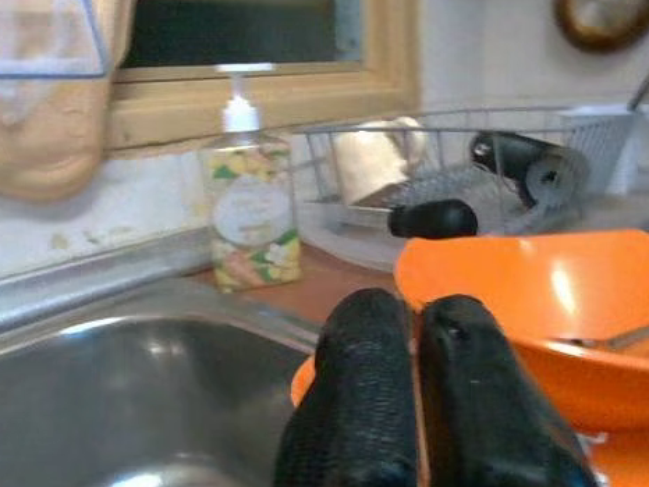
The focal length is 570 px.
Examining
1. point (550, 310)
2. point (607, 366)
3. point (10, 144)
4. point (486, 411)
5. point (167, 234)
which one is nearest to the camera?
point (486, 411)

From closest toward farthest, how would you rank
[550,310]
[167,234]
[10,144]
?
[550,310] < [10,144] < [167,234]

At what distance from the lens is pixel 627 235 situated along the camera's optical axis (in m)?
0.329

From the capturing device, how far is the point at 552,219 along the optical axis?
0.558 meters

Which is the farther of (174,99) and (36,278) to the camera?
(174,99)

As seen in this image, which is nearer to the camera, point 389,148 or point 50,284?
point 50,284

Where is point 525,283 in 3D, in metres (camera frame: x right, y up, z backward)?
(0.122, -0.024, -0.330)

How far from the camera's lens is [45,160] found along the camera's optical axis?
44.9cm

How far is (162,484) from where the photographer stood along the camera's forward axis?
0.435 meters

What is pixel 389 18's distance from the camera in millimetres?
758

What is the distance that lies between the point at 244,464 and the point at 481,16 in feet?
2.419

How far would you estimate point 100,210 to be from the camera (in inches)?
19.77

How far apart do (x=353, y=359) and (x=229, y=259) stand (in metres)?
0.399

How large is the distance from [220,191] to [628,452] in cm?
33.3

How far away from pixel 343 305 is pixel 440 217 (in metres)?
0.362

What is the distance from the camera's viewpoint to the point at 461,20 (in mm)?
824

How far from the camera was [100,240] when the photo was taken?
50.6 centimetres

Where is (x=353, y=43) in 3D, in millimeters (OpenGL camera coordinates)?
(41, 271, -776)

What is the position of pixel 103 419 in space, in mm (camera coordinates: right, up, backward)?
(-161, -130, -419)

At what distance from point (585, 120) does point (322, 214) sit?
0.307m

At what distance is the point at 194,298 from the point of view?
44.9cm

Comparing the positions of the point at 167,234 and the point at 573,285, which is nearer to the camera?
the point at 573,285

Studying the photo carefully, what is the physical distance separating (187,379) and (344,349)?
1.231 feet
